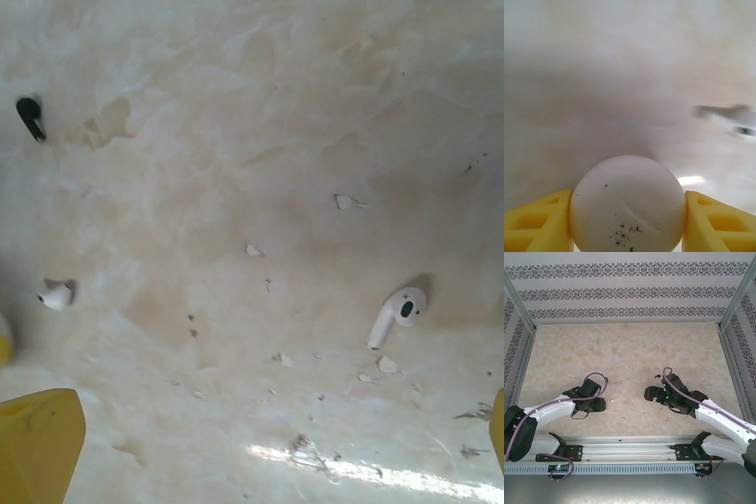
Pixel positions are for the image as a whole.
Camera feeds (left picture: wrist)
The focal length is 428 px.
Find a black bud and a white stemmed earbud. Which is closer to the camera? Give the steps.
Black bud: pixel (30, 116), depth: about 28.1 cm
White stemmed earbud: pixel (397, 316), depth: about 16.7 cm
Compare the depths: 16.7 < 28.1
Closer: white stemmed earbud
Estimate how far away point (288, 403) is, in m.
0.199
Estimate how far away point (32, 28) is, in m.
0.298
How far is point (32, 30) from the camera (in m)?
0.298
